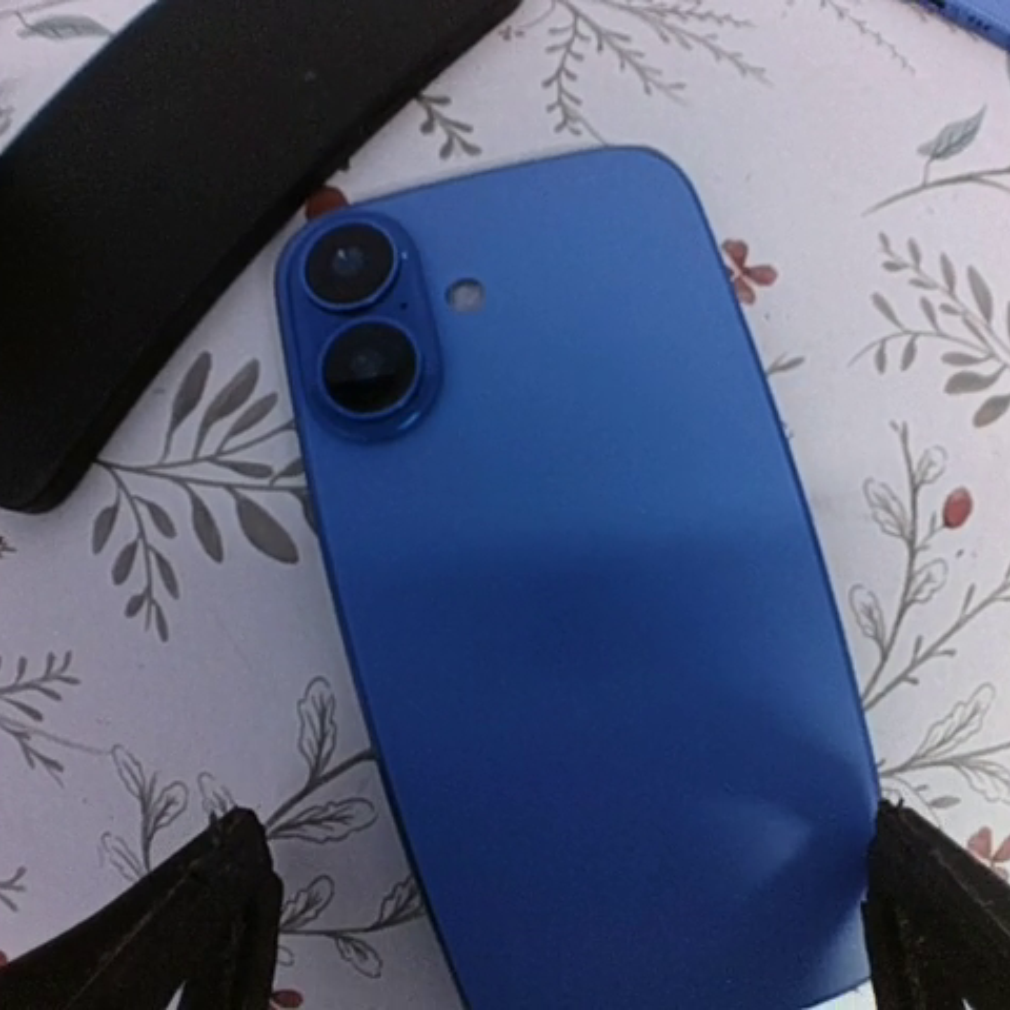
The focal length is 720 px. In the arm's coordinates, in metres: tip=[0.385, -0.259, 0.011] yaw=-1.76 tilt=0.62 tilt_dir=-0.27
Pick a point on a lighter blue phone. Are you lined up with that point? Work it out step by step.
Lighter blue phone: at (590, 625)
Spot straight below the gripper: (570, 856)
Error right in the image ~ 0.003 m
Error up in the image ~ 0.034 m
Image right, in the arm's axes = (cos(yaw), sin(yaw)) = (cos(-1.76), sin(-1.76)) = (-0.188, -0.982)
Image up, in the arm's axes = (-sin(yaw), cos(yaw)) = (0.982, -0.188)
Move = error right * image right + error up * image up = 0.003 * (-0.188, -0.982) + 0.034 * (0.982, -0.188) = (0.033, -0.009) m
Target = tip + move = (0.385, -0.259) + (0.033, -0.009) = (0.418, -0.268) m
Distance to move = sqrt(0.033**2 + (-0.009)**2) = 0.034 m
Lined up (within 0.02 m)? 0.034 >= 0.02, so no
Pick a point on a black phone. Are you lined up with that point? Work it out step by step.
Black phone: at (95, 243)
Spot straight below the gripper: (570, 856)
Error right in the image ~ -0.086 m
Error up in the image ~ 0.098 m
Image right, in the arm's axes = (cos(yaw), sin(yaw)) = (cos(-1.76), sin(-1.76)) = (-0.188, -0.982)
Image up, in the arm's axes = (-sin(yaw), cos(yaw)) = (0.982, -0.188)
Move = error right * image right + error up * image up = -0.086 * (-0.188, -0.982) + 0.098 * (0.982, -0.188) = (0.112, 0.066) m
Target = tip + move = (0.385, -0.259) + (0.112, 0.066) = (0.497, -0.193) m
Distance to move = sqrt(0.112**2 + 0.066**2) = 0.130 m
Lined up (within 0.02 m)? 0.130 >= 0.02, so no
